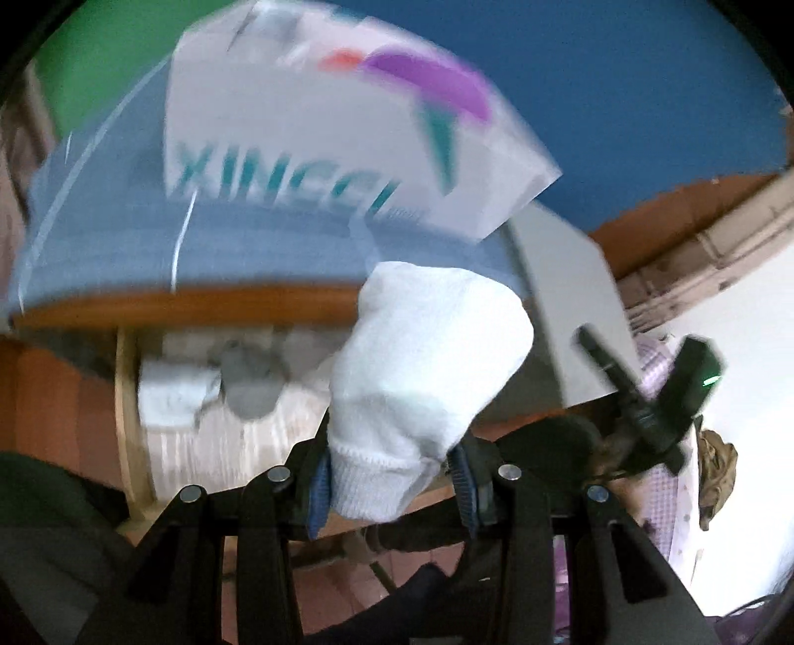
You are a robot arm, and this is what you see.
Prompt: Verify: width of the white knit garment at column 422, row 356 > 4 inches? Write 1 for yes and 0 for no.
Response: 0

